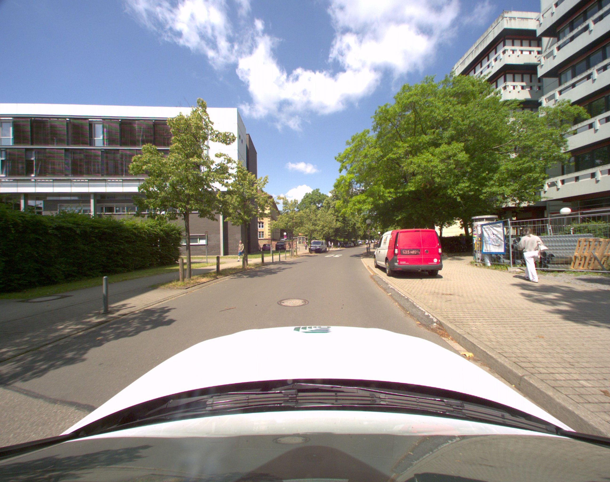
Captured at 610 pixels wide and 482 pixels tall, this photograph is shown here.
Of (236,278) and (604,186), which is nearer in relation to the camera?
(236,278)

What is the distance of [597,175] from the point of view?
2039 centimetres

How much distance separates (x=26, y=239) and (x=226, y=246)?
20089mm

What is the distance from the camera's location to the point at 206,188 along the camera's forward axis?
896 cm

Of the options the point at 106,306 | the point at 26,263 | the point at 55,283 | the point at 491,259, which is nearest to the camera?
the point at 106,306

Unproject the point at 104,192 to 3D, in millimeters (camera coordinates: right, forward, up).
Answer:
(-23171, 25837, 5219)

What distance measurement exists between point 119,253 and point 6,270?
15.9ft

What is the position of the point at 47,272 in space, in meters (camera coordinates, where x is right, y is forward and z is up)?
(-10.39, 9.06, -1.29)

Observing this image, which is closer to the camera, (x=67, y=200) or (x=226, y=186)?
(x=226, y=186)

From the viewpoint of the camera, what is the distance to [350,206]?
18662 mm

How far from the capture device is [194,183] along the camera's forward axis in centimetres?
888

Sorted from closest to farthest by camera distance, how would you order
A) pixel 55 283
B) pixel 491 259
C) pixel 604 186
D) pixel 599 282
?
pixel 599 282
pixel 55 283
pixel 491 259
pixel 604 186

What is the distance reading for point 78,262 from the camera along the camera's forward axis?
31.3 feet

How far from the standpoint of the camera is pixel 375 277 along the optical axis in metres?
8.93

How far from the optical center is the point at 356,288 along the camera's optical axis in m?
7.09

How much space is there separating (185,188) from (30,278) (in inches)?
232

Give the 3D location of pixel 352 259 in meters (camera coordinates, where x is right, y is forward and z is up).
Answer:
(3.65, 19.38, -1.69)

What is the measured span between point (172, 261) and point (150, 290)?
32.6ft

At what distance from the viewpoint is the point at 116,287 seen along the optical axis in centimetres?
804

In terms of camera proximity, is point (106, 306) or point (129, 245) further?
point (129, 245)

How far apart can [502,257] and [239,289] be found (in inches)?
429

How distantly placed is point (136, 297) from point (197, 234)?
881 inches

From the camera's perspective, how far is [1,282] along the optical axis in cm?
709
